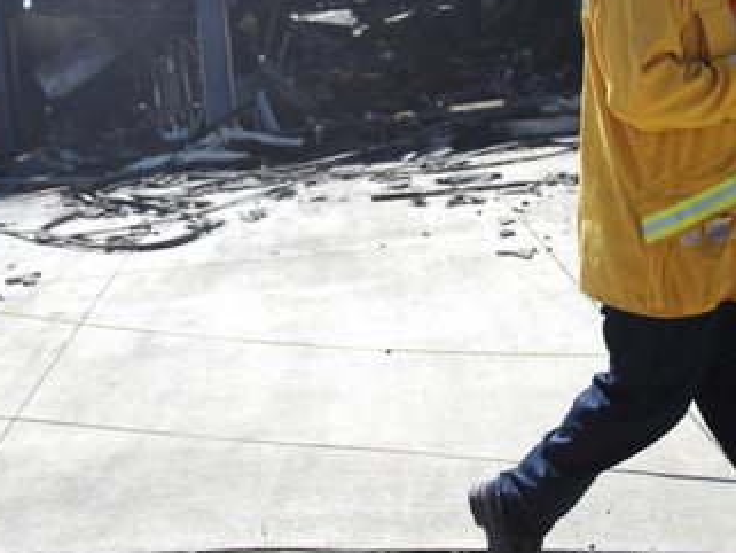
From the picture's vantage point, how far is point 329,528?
2866 millimetres

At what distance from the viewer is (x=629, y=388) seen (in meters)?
2.15

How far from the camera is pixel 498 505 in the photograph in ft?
7.81

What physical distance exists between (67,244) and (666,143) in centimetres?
597

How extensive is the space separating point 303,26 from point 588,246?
51.8ft

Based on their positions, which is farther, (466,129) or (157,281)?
(466,129)

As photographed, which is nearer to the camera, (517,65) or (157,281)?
(157,281)

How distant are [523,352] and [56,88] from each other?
559 inches

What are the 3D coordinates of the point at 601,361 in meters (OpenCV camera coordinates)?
(0.98, 0.35, 4.03)

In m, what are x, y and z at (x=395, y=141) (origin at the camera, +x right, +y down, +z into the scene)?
(0.37, -1.89, 12.56)

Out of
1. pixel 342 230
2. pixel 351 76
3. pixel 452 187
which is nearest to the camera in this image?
pixel 342 230

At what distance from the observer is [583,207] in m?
2.26

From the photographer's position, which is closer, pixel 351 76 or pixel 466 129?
pixel 466 129

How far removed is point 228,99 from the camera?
15.2 m

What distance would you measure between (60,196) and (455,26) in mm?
10325

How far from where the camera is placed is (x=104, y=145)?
15.3m

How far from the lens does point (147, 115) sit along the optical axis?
1714cm

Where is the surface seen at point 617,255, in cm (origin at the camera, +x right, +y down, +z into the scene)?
(56, -5, 213)

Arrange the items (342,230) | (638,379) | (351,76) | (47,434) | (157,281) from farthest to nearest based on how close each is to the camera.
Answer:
1. (351,76)
2. (342,230)
3. (157,281)
4. (47,434)
5. (638,379)

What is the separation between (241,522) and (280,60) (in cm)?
1532

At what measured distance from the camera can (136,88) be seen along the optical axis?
17.7 meters

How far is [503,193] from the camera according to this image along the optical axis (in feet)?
26.1

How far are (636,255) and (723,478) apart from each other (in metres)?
1.27
